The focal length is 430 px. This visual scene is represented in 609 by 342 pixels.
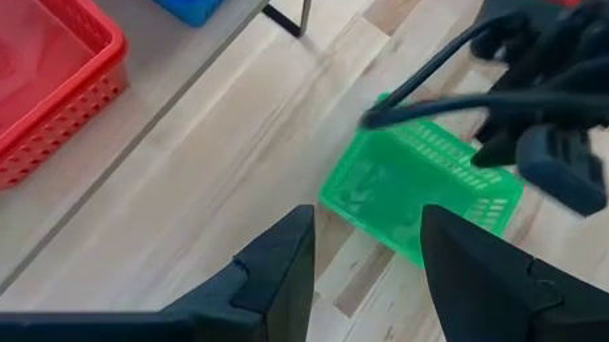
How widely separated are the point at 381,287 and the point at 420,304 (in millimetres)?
40

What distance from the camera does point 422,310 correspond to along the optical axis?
0.389 metres

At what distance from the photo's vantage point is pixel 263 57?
0.413 meters

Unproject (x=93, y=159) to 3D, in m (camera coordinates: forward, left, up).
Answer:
(0.249, 0.118, 0.007)

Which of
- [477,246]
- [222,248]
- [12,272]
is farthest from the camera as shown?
[222,248]

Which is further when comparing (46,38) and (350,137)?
(350,137)

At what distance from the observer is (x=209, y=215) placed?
38.8 cm

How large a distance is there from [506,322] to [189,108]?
1.218 ft

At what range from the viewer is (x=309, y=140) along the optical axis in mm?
405

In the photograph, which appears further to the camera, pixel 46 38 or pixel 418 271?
pixel 418 271

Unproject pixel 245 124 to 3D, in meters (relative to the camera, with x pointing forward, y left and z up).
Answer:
(0.402, 0.054, 0.043)

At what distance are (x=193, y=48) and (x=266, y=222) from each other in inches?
7.07

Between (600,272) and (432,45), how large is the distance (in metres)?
0.284

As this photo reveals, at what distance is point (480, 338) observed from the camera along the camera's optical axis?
7.4cm

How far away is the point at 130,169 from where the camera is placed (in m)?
0.389

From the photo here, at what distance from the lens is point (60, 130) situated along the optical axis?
0.224 meters

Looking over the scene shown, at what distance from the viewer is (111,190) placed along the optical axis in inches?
15.16

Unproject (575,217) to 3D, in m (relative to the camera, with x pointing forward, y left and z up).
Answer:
(0.414, -0.274, -0.047)

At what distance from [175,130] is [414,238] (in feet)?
0.793

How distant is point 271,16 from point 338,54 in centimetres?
7.6

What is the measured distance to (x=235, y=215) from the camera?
38.9 cm

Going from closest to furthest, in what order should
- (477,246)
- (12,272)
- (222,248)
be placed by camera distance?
(477,246)
(12,272)
(222,248)
